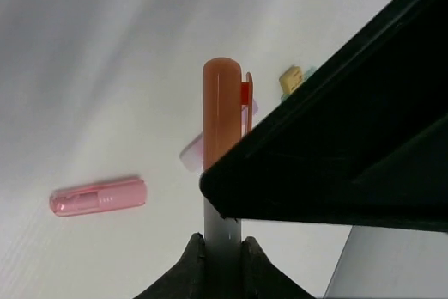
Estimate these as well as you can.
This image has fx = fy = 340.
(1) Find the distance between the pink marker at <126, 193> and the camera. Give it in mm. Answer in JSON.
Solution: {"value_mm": 316}
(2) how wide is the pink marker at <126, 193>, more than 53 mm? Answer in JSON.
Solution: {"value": false}
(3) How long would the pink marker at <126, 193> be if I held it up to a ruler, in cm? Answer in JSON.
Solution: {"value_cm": 8.6}
